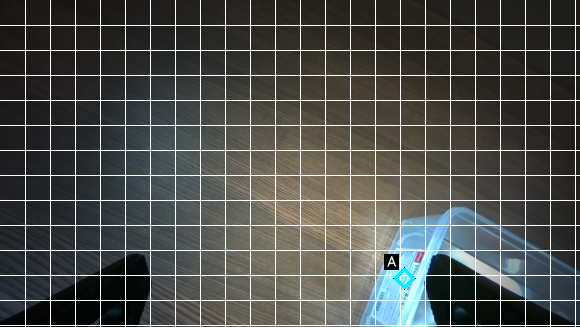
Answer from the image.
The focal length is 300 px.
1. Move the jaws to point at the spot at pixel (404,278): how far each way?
11.5 cm right / 15.7 cm down
